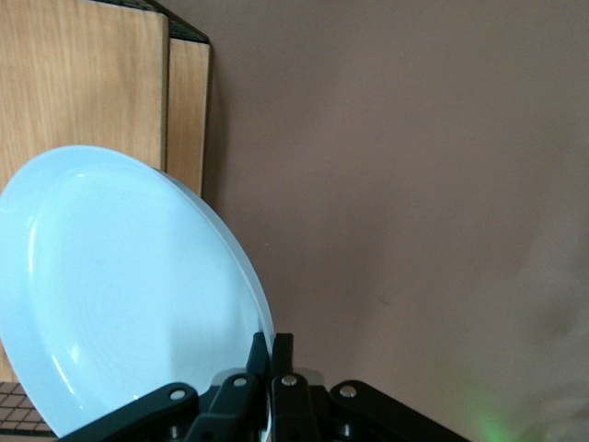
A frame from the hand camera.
distance from point 279,390 to the board at 84,84 is roughly 20.9 cm
The plate at 120,296 has a depth from the camera of 18.3 cm.
Looking through the camera, the board at 84,84 is about 21.2 cm away.
Of point 556,138 and point 452,286, the more distant from the viewpoint is point 452,286.
